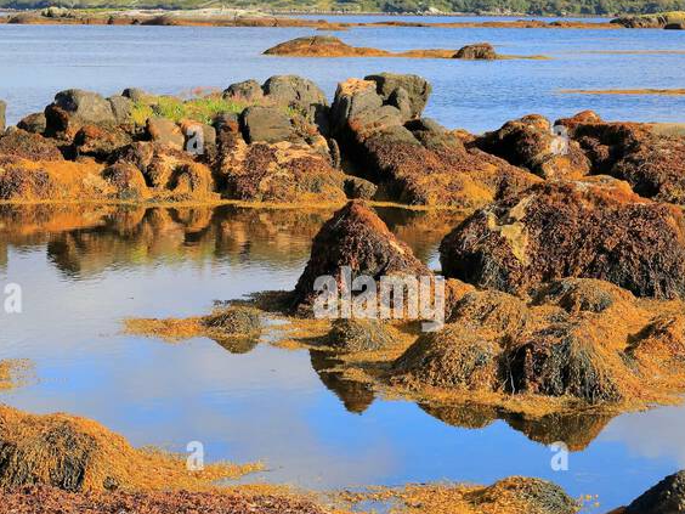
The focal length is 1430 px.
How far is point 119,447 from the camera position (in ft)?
52.7

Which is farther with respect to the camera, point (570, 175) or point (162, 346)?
point (570, 175)

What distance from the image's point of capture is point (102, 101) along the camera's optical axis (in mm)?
49208

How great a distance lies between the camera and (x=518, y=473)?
16783 millimetres

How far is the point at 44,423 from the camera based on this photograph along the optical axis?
16.1 metres

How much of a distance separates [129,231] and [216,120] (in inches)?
482

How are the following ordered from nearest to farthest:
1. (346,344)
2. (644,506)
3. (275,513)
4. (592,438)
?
(644,506) < (275,513) < (592,438) < (346,344)

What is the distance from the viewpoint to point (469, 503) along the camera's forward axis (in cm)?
1547

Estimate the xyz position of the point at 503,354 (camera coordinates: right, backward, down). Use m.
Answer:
(2.37, -20.93, 1.43)

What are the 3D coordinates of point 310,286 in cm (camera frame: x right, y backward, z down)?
(-59, -2625, 54)

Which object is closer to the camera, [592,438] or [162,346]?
[592,438]

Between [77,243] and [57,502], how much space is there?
20305mm

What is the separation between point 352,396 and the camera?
2012cm

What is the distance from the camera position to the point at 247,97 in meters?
54.2

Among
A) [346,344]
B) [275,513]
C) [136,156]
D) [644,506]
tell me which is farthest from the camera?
[136,156]

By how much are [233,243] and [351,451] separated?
1759cm

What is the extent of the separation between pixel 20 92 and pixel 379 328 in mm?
58888

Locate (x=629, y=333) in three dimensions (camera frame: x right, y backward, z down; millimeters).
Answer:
(4814, -23759, 1280)

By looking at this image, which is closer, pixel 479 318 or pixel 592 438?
pixel 592 438

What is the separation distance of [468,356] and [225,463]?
5.15 metres

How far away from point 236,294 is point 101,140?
64.7 feet

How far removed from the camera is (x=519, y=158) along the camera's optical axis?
46.6 metres

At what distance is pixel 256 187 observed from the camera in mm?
42856
